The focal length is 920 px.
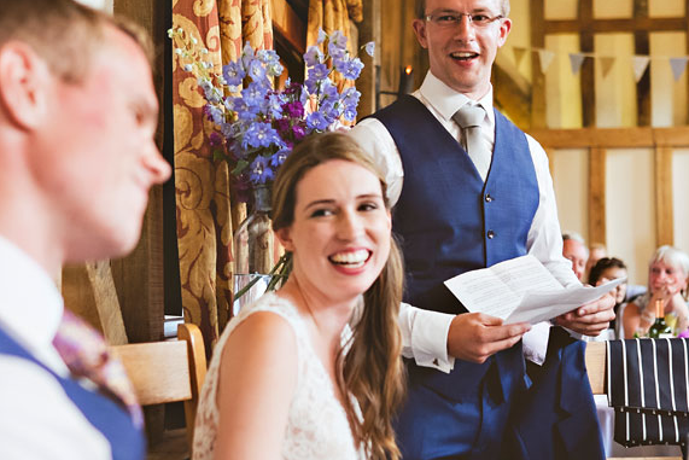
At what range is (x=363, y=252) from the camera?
1459 mm

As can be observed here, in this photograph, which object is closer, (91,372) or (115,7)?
(91,372)

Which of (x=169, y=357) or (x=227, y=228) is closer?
(x=169, y=357)

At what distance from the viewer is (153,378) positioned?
5.22 ft

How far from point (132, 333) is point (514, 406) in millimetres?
1021

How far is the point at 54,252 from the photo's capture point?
28.3 inches

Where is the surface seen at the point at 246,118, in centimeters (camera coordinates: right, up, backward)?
(-23, 26, -217)

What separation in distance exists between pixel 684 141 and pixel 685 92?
1.96ft

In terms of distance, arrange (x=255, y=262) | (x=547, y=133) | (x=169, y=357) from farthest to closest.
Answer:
(x=547, y=133)
(x=255, y=262)
(x=169, y=357)

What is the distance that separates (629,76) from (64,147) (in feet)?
27.7

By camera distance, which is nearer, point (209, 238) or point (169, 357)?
point (169, 357)

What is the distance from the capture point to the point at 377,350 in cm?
158

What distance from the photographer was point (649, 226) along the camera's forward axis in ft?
27.3

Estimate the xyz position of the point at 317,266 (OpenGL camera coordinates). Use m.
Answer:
(-0.04, -0.06, -1.46)

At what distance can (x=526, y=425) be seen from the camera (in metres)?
1.86

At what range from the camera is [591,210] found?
830 cm

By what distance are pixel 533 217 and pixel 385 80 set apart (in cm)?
497

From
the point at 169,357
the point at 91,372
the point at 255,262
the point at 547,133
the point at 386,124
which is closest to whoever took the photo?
the point at 91,372

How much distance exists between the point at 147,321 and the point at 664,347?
125 centimetres

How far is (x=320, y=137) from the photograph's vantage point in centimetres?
153

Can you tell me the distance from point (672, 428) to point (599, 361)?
218 mm

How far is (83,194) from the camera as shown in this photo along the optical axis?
0.70 metres

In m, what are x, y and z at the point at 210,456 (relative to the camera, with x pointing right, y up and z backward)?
(-0.20, -0.34, -1.37)
